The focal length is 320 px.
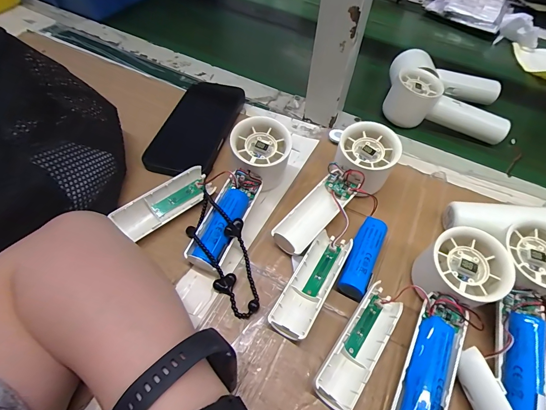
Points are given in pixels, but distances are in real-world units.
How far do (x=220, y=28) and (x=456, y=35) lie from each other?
0.587m

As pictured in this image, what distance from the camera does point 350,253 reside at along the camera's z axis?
272 mm

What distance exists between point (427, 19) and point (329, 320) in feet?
2.170

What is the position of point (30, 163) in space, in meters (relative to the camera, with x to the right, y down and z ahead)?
(-0.175, -0.030, 0.231)

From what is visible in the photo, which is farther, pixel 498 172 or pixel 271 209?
pixel 498 172

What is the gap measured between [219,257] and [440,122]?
0.332m

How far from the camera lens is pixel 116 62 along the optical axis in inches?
18.16

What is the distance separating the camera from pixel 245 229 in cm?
29.5

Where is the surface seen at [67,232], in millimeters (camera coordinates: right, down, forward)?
(-144, 20, 224)

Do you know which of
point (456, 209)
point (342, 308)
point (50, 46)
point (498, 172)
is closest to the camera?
point (342, 308)

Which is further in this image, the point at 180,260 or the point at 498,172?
the point at 498,172

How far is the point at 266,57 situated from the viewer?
108.5 centimetres

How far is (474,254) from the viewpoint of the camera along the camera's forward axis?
24.3 cm

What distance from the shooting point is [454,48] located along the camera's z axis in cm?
62.5

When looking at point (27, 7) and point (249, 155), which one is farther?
point (27, 7)

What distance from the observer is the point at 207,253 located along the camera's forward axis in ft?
0.850

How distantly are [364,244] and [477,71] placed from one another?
0.558 m

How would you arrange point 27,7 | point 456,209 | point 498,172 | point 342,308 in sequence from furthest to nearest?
point 27,7 > point 498,172 > point 456,209 > point 342,308

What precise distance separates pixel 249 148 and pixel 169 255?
12.2 cm

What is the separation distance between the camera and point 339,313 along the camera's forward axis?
258 millimetres

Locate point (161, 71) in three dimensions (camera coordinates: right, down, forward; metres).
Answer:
(-0.160, -0.192, 0.460)

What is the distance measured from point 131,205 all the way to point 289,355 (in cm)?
18.6

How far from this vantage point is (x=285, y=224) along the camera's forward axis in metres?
0.281
